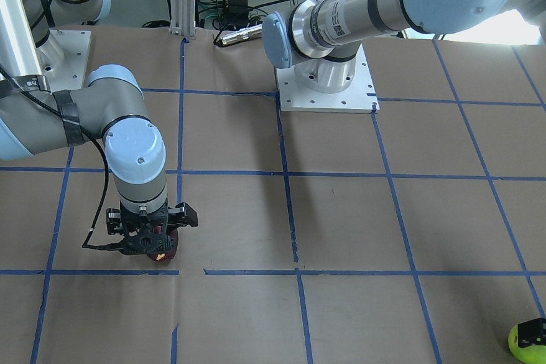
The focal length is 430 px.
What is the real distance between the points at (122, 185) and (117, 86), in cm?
14.2
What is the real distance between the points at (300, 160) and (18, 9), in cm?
64.5
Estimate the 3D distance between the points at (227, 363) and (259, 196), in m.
0.36
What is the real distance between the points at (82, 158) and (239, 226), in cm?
39.0
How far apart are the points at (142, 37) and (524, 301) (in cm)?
108.6
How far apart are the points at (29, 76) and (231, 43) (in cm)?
70.9
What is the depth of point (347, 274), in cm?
86.8
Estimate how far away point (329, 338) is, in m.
0.80
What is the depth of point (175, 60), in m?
1.15
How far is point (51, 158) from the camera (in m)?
0.97
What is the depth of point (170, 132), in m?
1.02
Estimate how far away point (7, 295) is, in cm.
81.4
